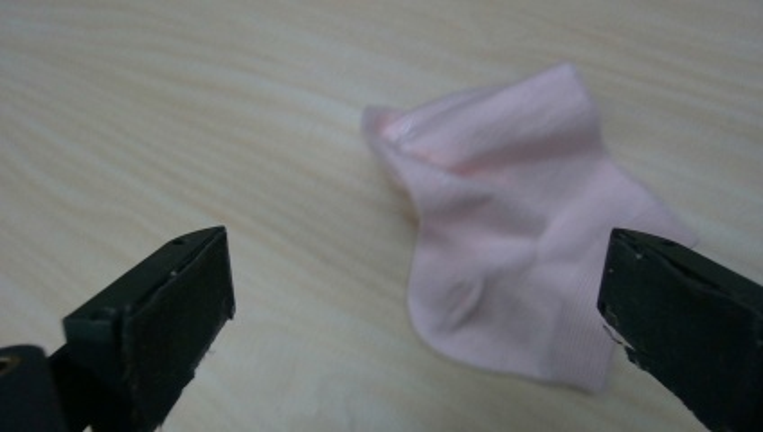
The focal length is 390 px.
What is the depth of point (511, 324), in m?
0.146
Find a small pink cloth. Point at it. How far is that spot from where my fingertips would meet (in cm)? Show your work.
Where the fingertips would meet: at (411, 238), depth ≈ 11.2 cm
Small pink cloth: at (522, 193), depth ≈ 15.7 cm
Ahead = object depth - fingertip depth = 15.7 - 11.2 = 4.5 cm
Right of the fingertips ≈ 4.8 cm
Down from the fingertips ≈ -1.5 cm
Total distance = sqrt(ahead^2 + right^2 + down^2) = sqrt(4.5^2 + 4.8^2 + (-1.5)^2) = 6.7 cm
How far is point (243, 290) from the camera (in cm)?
17.5
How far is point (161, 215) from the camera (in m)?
0.196
